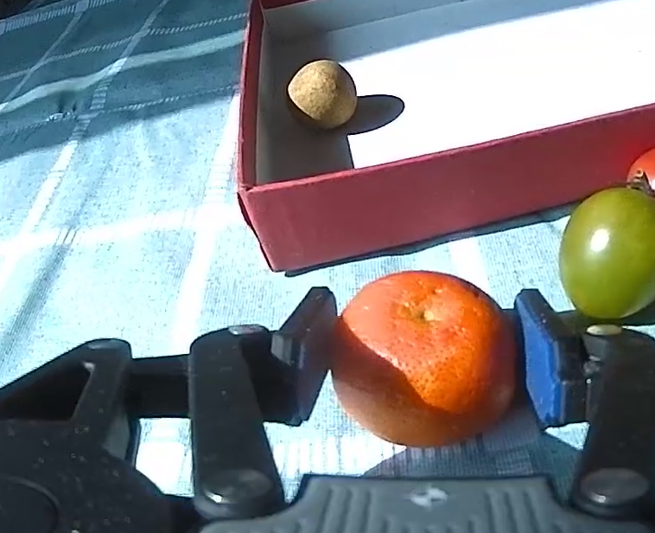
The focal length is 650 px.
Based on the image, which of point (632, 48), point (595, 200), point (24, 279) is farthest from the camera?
point (632, 48)

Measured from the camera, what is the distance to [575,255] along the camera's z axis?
155mm

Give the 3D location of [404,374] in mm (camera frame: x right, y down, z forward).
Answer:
(15, 22, 130)

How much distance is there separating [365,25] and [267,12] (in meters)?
0.05

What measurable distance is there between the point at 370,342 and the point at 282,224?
66mm

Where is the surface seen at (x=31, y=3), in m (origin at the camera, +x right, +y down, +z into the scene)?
(-0.320, -0.255, 0.584)

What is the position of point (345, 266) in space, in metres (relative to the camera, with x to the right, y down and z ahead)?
(0.006, 0.000, 0.205)

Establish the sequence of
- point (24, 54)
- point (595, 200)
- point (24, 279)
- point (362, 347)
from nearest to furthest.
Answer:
1. point (362, 347)
2. point (595, 200)
3. point (24, 279)
4. point (24, 54)

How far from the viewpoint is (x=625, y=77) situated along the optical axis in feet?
0.80

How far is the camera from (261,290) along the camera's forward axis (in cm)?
20.5

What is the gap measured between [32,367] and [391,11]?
9.96 inches

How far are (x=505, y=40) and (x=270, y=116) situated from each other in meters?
0.12

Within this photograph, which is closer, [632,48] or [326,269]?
[326,269]

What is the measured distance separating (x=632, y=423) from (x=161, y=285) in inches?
6.81

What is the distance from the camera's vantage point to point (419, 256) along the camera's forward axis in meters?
0.20

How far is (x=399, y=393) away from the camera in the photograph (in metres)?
0.13

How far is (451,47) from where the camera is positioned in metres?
0.29

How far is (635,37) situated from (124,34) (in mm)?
332

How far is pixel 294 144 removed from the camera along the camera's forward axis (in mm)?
255

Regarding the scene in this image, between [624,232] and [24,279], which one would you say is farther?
[24,279]

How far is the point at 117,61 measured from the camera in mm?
374

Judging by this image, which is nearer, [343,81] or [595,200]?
[595,200]

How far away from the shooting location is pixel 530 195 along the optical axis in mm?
191
